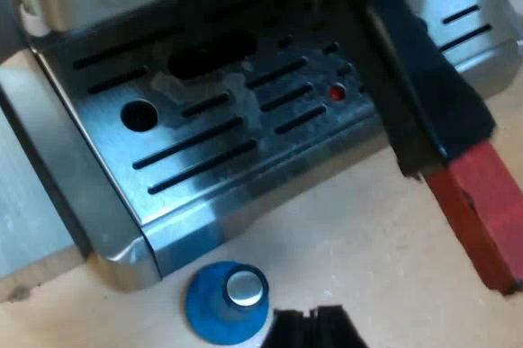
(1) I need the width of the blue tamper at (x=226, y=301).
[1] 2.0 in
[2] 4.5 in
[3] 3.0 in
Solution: [1] 2.0 in
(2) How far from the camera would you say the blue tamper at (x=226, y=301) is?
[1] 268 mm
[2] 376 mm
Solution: [1] 268 mm
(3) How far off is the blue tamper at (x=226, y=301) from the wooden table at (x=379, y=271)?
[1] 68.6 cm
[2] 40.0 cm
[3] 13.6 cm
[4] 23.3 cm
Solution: [3] 13.6 cm
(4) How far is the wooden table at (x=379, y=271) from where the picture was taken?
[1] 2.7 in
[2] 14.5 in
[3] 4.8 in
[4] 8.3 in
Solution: [2] 14.5 in
